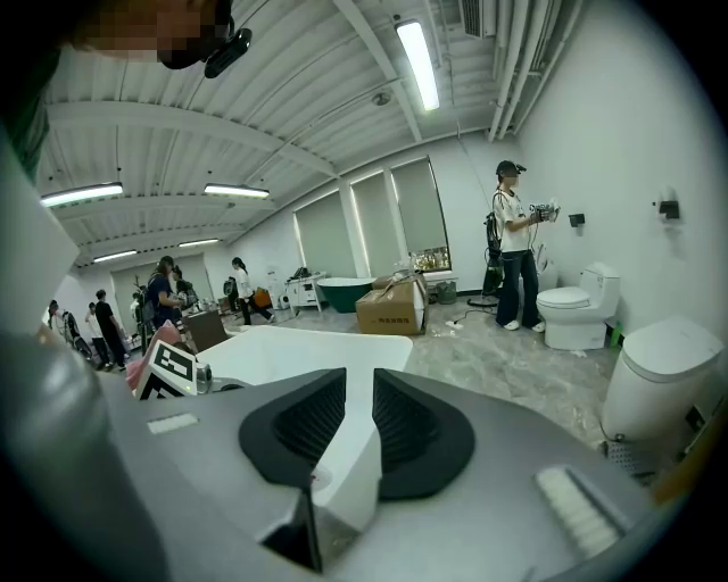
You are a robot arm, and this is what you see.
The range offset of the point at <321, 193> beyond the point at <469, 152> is five feet.
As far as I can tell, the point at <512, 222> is four feet from the camera.
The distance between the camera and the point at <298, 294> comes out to twelve feet.
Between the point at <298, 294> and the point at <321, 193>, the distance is eight feet.
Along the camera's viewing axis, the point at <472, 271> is eight feet out.
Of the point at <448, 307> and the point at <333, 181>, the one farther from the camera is the point at <333, 181>.
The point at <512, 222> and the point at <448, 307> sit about five feet from each other.
